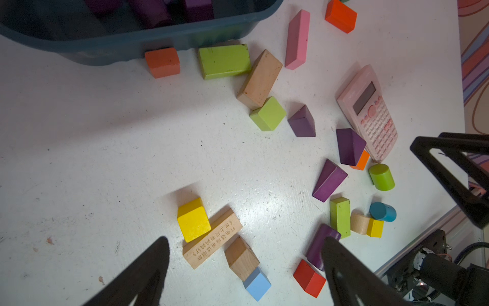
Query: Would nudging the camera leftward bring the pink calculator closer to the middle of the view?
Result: no
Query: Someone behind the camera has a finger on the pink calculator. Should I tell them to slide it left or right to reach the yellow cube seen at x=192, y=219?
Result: left
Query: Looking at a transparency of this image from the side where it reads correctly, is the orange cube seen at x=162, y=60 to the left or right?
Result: left
